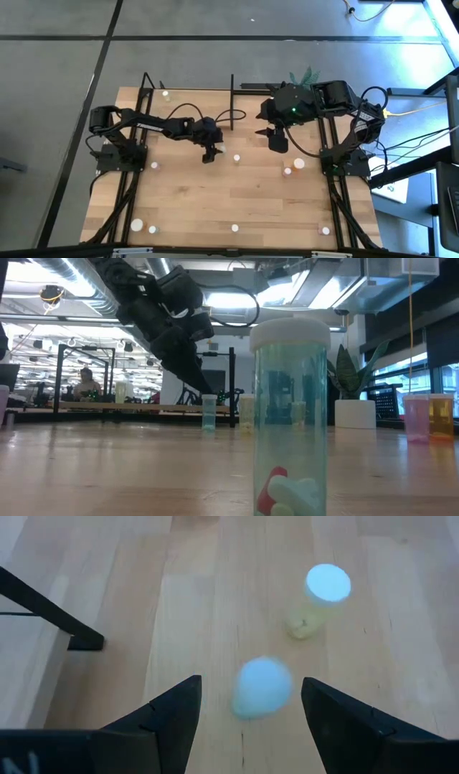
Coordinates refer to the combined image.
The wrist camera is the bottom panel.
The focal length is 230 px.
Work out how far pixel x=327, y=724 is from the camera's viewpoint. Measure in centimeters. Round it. It's 8 centimeters away.
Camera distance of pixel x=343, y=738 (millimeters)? Estimated at 72 millimeters.
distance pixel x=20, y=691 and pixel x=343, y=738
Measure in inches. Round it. Around 6 inches, point to point.
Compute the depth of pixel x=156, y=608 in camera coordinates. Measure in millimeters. Its depth is about 195 millimeters.
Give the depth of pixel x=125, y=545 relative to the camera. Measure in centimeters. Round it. It's 22 centimeters away.
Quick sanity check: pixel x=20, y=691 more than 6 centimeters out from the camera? Yes
